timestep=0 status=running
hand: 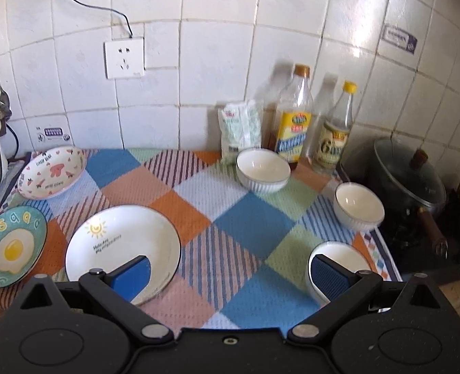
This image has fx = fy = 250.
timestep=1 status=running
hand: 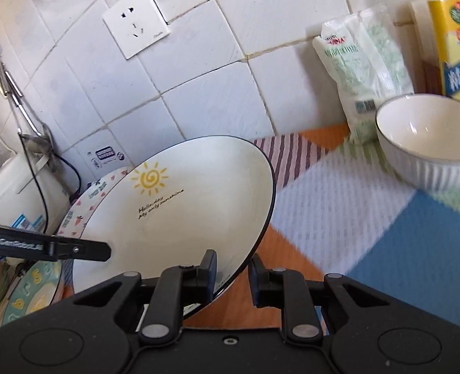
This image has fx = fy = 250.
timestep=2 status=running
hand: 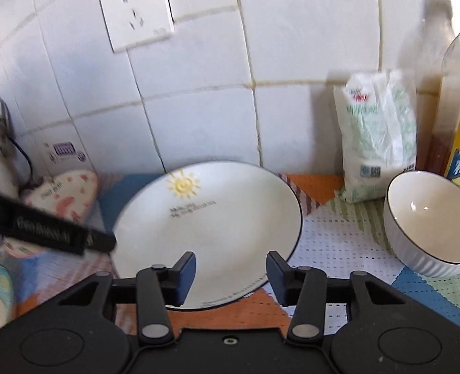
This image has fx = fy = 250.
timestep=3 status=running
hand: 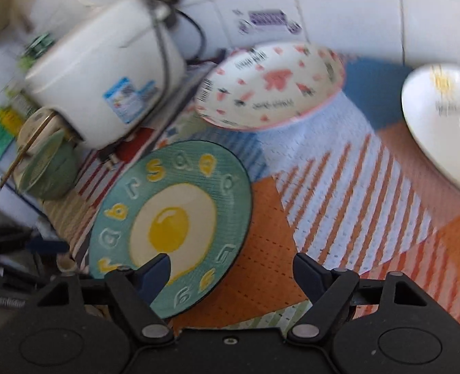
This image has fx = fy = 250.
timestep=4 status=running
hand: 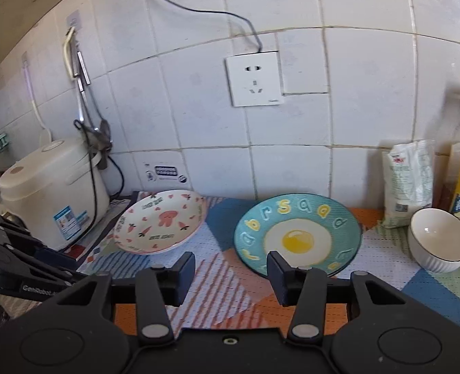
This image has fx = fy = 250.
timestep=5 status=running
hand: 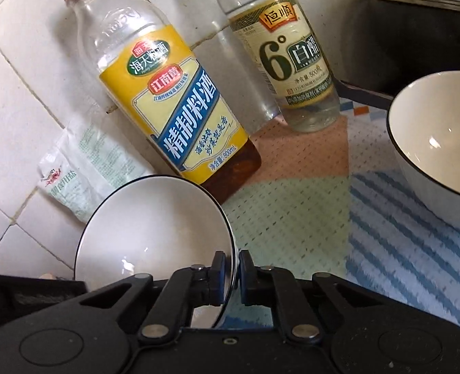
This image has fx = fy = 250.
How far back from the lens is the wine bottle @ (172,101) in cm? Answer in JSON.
{"estimate_cm": 19.0}
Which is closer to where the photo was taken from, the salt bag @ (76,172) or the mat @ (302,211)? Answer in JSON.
{"estimate": "mat"}
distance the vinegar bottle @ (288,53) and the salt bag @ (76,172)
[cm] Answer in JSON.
{"estimate_cm": 23.0}
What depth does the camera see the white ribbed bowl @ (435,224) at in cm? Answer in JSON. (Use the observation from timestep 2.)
{"estimate_cm": 20.0}
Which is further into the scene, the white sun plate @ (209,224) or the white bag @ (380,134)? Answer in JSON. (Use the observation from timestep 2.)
{"estimate": "white sun plate"}
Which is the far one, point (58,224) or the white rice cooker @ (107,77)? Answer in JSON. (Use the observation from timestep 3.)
{"estimate": "point (58,224)"}
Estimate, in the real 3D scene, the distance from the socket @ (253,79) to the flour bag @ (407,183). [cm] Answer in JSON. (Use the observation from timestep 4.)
{"estimate_cm": 31.2}
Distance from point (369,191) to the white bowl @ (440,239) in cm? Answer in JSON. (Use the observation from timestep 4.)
{"estimate_cm": 17.2}
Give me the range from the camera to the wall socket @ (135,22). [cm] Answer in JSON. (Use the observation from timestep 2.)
{"estimate_cm": 24.5}
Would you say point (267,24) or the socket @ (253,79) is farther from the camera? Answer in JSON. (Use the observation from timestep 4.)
{"estimate": "socket @ (253,79)"}
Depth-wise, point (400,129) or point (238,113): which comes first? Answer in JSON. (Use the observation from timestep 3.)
{"estimate": "point (400,129)"}
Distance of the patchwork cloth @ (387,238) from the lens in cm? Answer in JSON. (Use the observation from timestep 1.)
{"estimate_cm": 17.3}
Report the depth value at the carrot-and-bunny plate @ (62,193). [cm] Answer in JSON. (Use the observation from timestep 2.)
{"estimate_cm": 39.8}
